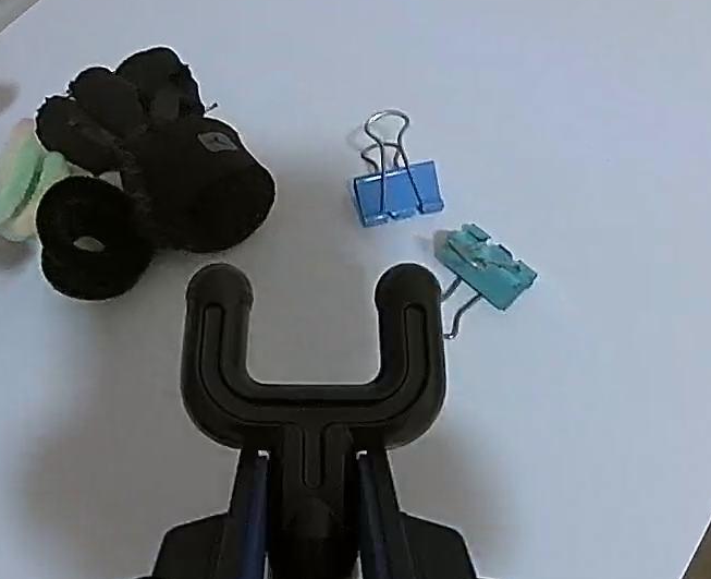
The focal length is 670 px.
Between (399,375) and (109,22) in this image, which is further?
(109,22)

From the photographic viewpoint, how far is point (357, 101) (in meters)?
0.23

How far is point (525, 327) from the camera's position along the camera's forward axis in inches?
7.35

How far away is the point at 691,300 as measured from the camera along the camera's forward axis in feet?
0.61

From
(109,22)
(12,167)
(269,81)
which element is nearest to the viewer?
(12,167)

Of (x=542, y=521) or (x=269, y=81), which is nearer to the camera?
(x=542, y=521)

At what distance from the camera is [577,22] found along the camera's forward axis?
0.25 metres

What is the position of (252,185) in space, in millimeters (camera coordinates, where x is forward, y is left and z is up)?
(187, 29, 29)

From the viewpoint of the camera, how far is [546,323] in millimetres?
187

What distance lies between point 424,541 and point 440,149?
0.15m

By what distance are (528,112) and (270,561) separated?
17.5cm

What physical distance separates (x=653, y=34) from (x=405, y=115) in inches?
4.64

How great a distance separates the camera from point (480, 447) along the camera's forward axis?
0.17 meters

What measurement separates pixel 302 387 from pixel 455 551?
44 mm

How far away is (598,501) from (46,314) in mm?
174

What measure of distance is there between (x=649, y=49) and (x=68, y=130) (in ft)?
0.72

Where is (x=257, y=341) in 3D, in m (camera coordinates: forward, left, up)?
(0.190, 0.028, -0.015)

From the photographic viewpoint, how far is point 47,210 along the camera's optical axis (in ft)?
0.60

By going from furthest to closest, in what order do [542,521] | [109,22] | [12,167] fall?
[109,22] → [12,167] → [542,521]

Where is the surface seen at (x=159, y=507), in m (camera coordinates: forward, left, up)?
(0.168, 0.052, -0.058)

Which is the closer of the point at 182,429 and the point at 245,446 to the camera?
the point at 245,446

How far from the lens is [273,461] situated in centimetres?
11.8

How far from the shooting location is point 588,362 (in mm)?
180
